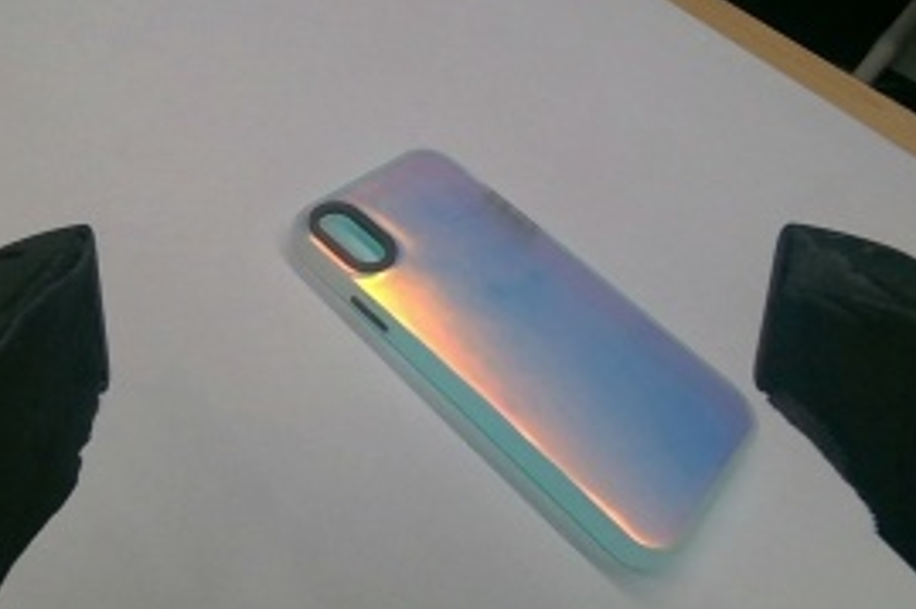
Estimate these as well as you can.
I'm curious how long the iridescent phone case is. Reply in plain English.
I'd put the iridescent phone case at 0.142 m.

